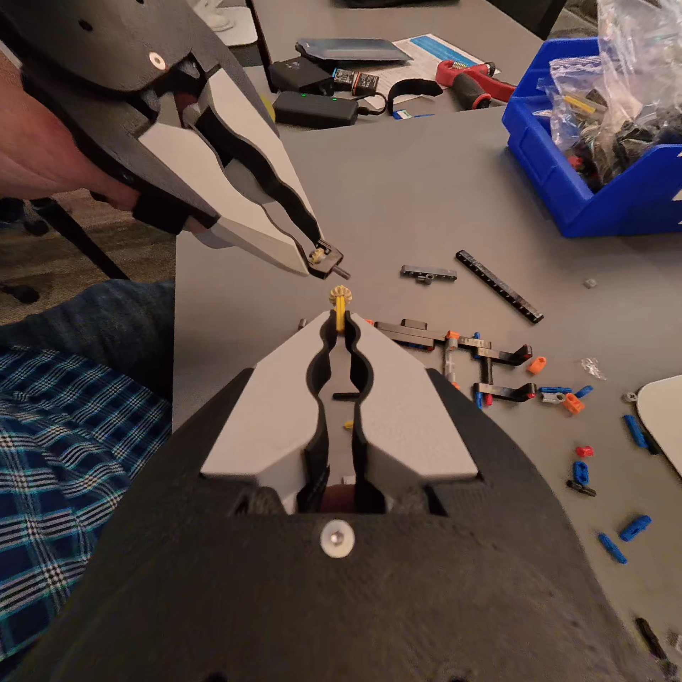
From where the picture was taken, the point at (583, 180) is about 0.312 m away.
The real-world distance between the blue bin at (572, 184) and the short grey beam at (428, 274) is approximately 0.167 m.
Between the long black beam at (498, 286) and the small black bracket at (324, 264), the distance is 0.186 m.
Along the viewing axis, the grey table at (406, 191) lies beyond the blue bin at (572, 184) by 0.073 m.
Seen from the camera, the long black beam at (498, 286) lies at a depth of 0.278 m.
